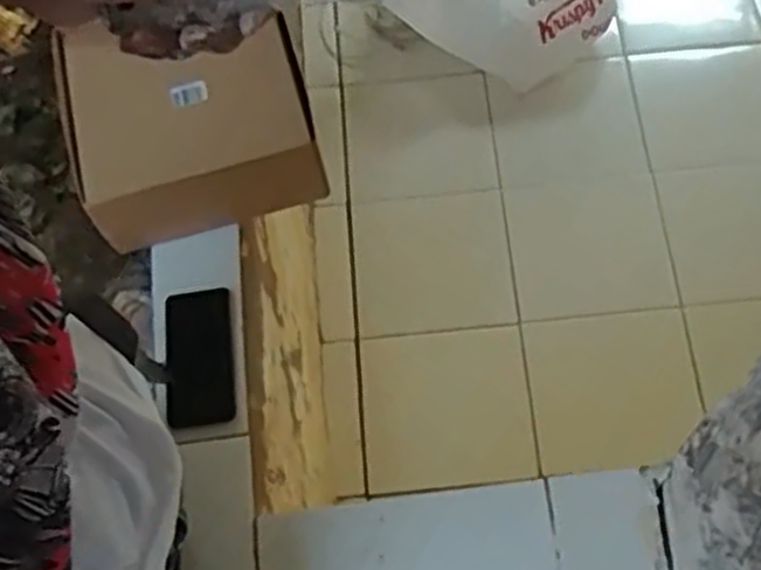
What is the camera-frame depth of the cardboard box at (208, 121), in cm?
99.2
